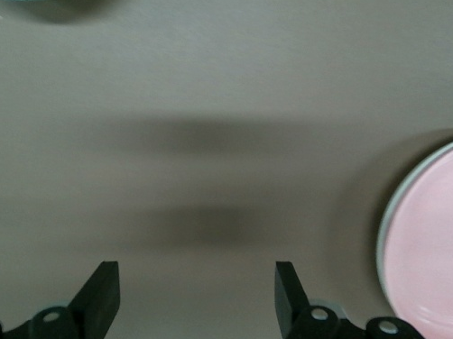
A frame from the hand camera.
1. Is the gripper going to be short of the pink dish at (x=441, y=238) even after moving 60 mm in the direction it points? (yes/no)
Yes
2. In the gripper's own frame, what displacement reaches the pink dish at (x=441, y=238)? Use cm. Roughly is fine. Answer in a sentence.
The TCP reaches the pink dish at (x=441, y=238) after a tool-frame translation of 21 cm right, 3 cm down and 14 cm forward.
